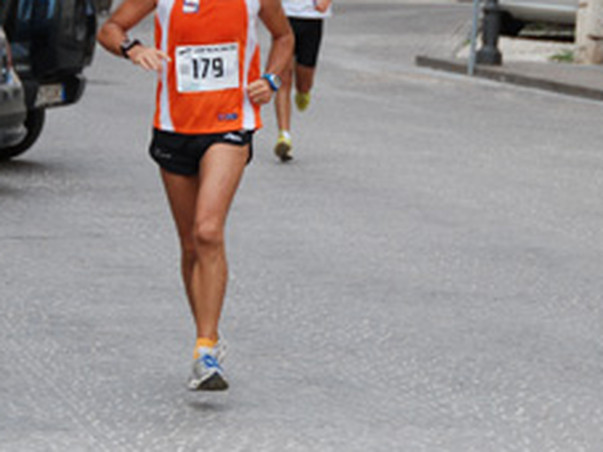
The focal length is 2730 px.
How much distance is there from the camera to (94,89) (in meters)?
23.9

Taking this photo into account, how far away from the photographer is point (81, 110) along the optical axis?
69.5 feet

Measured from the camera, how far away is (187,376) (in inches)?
349

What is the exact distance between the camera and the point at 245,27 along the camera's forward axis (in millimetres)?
8986

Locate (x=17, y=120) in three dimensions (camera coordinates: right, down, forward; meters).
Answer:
(-1.55, -0.57, 14.86)

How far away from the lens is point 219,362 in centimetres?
854

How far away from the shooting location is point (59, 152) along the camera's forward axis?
1747 centimetres

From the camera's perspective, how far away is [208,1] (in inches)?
354

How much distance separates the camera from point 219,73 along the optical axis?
29.4ft

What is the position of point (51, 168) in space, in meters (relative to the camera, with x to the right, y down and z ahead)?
(-1.49, -0.34, 16.33)

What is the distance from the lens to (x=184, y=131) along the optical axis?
8966 millimetres

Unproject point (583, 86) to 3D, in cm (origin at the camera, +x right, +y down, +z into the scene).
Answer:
(291, -144, 2829)
